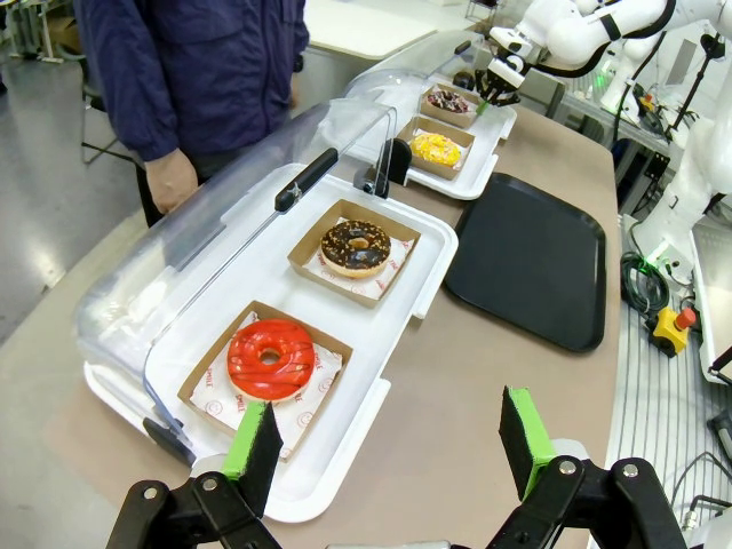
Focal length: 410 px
From where the camera stands, is the white display tray at (x=260, y=275) or the red donut at (x=280, y=340) closer? the red donut
Measure the width of the red donut at (x=280, y=340) from the image. [m] 0.092 metres
